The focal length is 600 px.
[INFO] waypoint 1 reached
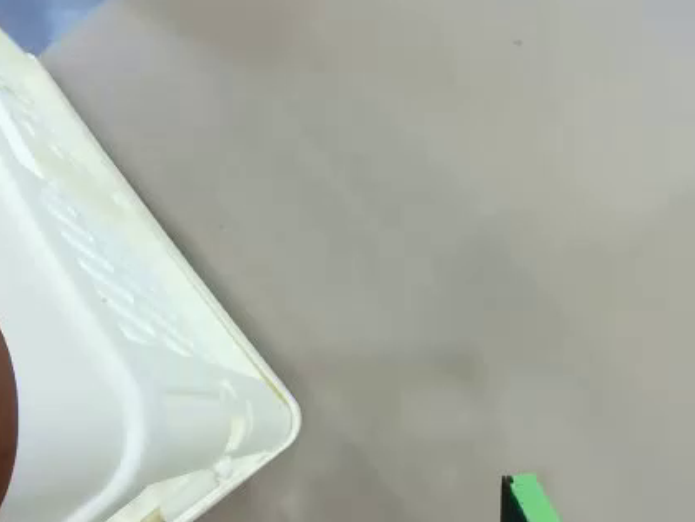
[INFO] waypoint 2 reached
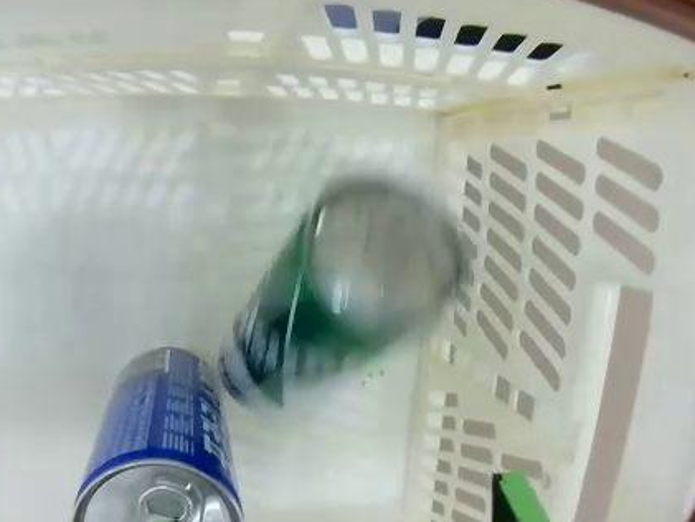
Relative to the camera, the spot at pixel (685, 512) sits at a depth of 12.5 cm.
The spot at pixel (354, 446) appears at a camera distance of 30.7 cm.
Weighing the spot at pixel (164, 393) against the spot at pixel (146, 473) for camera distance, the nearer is the spot at pixel (146, 473).
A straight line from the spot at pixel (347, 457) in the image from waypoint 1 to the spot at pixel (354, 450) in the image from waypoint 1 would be 0.4 cm long.
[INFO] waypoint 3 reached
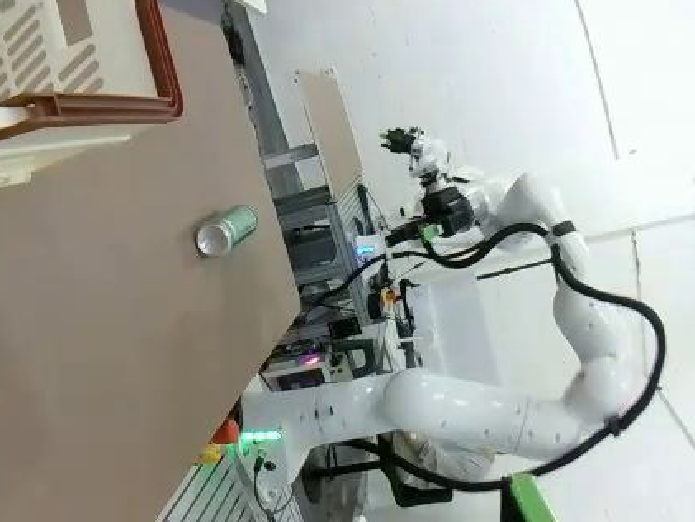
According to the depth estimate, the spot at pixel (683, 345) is 433.1 cm from the camera.
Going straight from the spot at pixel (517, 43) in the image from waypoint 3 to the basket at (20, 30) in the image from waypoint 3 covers 436.3 cm.
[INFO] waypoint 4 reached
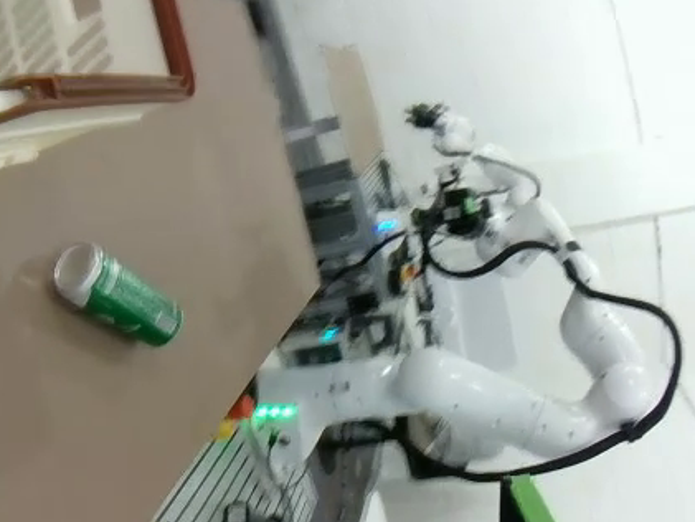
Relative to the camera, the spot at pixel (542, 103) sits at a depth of 421.9 cm.
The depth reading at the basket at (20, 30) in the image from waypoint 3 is 33.8 cm.
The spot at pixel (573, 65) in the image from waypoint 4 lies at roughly 406.2 cm from the camera.
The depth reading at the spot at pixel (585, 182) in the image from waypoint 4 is 427.8 cm.
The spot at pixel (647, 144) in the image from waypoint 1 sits 26.2 cm from the camera.
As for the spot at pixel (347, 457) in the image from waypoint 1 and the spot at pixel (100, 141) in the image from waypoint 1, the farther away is the spot at pixel (100, 141) in the image from waypoint 1.
